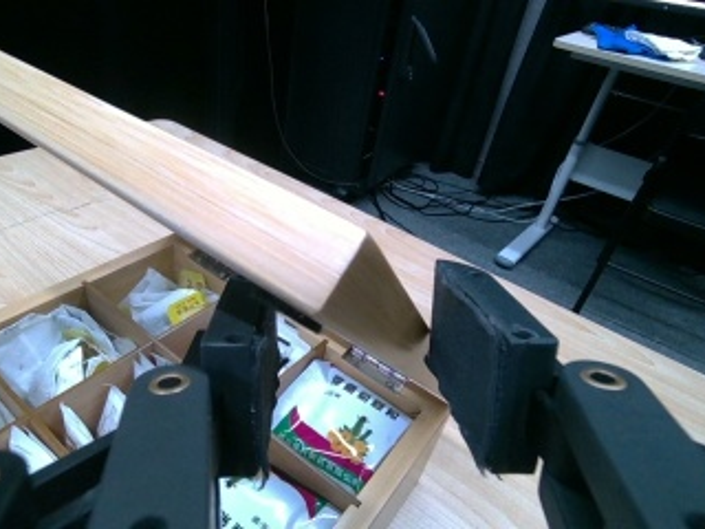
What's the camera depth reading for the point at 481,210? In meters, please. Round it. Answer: Close to 2.2 meters.
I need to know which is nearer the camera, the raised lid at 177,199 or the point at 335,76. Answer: The raised lid at 177,199.
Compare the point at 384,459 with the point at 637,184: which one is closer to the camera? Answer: The point at 384,459 is closer.
